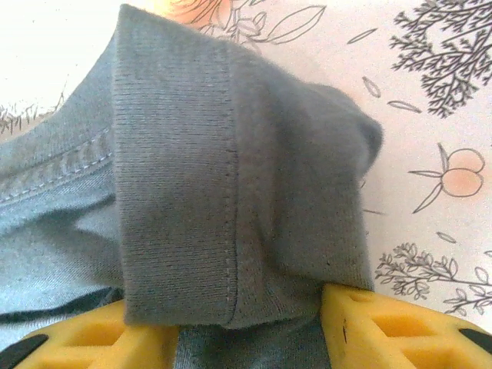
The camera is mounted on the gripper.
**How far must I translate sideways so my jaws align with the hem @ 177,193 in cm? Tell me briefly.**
That's 1.7 centimetres left.

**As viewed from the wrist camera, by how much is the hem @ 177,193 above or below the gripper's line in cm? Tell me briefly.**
Roughly 4.1 centimetres up.

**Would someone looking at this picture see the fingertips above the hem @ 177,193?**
No.

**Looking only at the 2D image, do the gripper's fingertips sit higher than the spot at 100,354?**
Yes.

